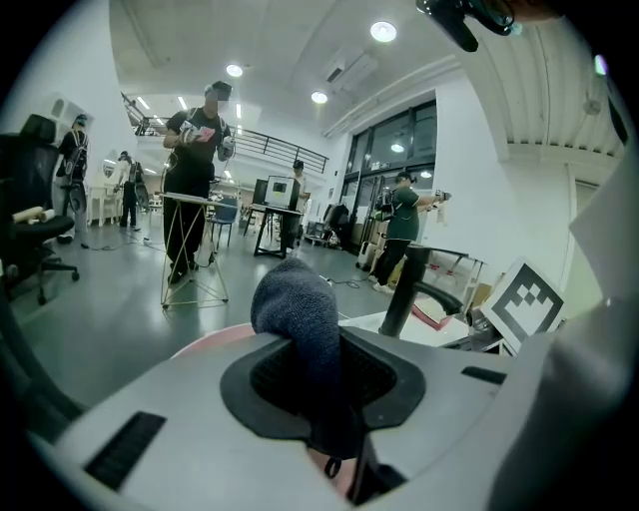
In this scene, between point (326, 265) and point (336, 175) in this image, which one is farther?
point (336, 175)

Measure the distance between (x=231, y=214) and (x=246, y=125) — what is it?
418.2cm

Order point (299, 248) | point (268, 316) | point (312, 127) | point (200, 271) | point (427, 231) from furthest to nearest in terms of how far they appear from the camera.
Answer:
point (312, 127)
point (299, 248)
point (427, 231)
point (200, 271)
point (268, 316)

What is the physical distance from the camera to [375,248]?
2.619 metres

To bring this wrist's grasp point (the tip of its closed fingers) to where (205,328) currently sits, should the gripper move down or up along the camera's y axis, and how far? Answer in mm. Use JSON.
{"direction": "down", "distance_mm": 362}

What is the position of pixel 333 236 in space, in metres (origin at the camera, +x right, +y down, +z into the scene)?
(0.509, -0.516, 4.405)

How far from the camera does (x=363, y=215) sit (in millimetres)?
4017

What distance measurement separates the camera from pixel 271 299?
102mm

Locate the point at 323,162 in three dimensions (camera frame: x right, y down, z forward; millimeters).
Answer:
(288, -3556, 5368)

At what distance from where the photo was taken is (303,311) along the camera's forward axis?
0.296ft

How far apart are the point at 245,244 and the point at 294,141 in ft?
14.587

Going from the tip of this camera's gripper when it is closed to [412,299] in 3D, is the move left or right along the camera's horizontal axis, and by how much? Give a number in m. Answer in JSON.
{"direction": "right", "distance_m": 0.156}

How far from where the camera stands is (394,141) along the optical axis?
328.3cm

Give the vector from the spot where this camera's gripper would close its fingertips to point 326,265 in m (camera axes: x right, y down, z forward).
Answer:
(0.161, 0.150, 2.349)

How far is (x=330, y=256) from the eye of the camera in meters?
3.130

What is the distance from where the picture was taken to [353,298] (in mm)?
1530

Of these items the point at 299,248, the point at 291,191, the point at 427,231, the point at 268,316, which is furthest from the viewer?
the point at 299,248

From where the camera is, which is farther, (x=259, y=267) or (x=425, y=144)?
(x=425, y=144)

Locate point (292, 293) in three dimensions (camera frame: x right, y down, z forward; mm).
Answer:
(-16, 27, 99)

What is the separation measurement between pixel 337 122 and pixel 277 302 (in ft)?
20.340

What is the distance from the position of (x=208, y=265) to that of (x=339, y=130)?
5976mm

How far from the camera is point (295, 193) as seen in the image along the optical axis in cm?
210.5

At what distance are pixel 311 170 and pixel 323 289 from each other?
604.8cm

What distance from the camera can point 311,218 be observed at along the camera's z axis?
5562 mm

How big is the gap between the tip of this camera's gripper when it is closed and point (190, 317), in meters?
1.008

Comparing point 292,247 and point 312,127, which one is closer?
point 292,247

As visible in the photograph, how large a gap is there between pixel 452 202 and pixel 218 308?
3364mm
